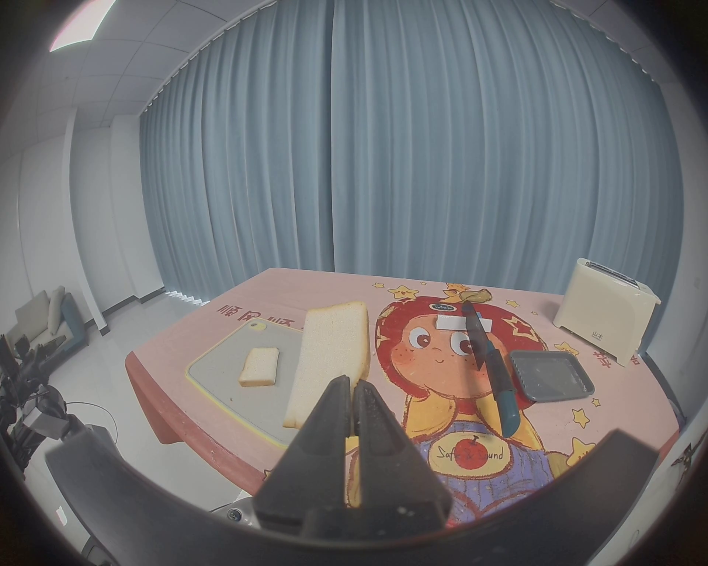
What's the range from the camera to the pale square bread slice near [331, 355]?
10.1 centimetres
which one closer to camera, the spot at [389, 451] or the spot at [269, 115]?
The spot at [389, 451]
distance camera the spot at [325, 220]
109.7 centimetres
